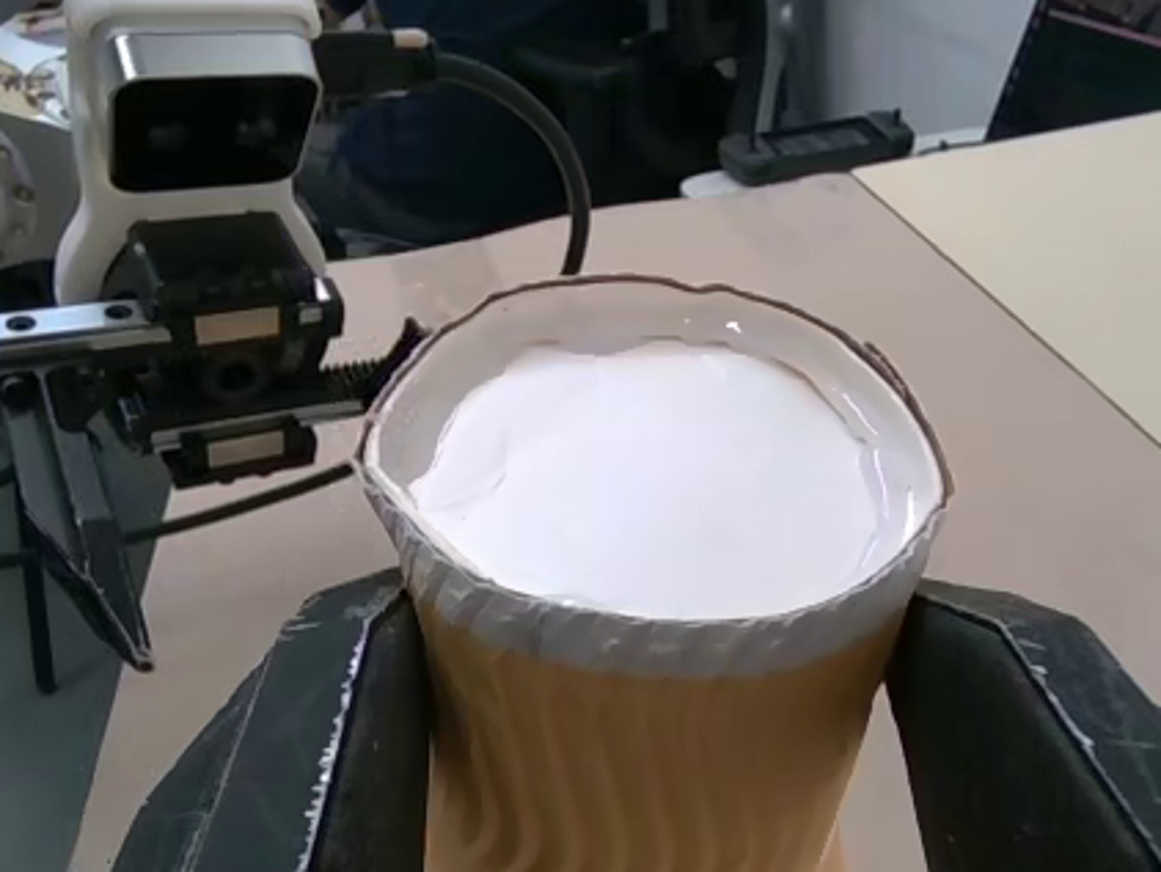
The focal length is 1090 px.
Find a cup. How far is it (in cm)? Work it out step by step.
Location: (658, 499)
Edges: (437, 706), (896, 633)
Apparent span = √((896 - 437)² + (706 - 633)²) = 465 px
Real span ≈ 4.0 cm
Distance from the camera = focal length · real span / apparent span = 1090 · 4.0 / 465 = 9.4 cm
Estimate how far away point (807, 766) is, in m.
0.095
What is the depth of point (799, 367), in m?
0.111
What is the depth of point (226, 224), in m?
0.237
